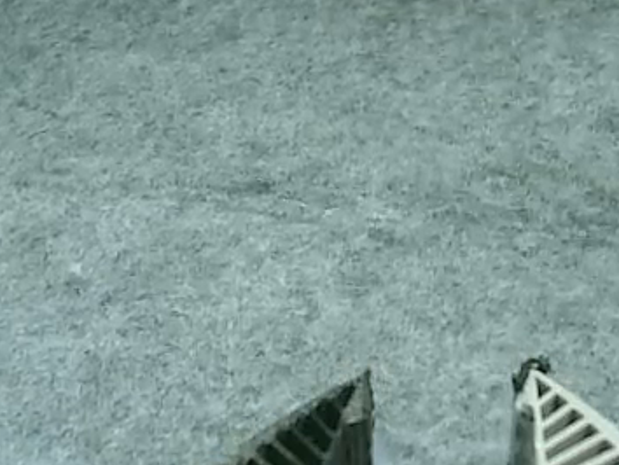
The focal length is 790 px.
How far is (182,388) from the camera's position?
0.203m

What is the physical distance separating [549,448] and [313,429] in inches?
1.46

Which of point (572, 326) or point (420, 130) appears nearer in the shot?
point (572, 326)

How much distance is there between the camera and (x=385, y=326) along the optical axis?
0.642 feet

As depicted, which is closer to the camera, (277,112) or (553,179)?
(553,179)

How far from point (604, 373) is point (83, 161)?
169 millimetres

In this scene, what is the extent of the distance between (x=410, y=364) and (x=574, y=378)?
0.039 m

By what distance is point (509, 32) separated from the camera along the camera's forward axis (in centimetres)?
23.5

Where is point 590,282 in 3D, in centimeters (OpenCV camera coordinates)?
(6.8, 1.2, 18.6)

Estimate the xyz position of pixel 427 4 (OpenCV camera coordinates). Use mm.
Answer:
(37, -72, 251)

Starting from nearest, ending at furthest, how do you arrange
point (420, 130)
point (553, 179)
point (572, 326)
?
point (572, 326) → point (553, 179) → point (420, 130)

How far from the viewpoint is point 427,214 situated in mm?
209

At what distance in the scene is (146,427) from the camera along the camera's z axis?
200mm

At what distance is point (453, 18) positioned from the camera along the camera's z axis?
0.245 m

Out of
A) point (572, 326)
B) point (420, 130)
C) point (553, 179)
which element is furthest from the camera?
point (420, 130)

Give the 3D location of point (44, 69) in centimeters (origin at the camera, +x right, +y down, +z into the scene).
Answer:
(-9.0, -5.6, 28.5)

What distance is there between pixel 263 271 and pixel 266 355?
25 millimetres

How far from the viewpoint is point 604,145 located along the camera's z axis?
0.671ft

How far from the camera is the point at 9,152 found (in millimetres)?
268

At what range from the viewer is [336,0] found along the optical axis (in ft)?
0.866

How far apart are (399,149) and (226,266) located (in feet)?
0.192

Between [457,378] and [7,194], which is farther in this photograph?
[7,194]

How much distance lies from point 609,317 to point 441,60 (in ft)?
0.318
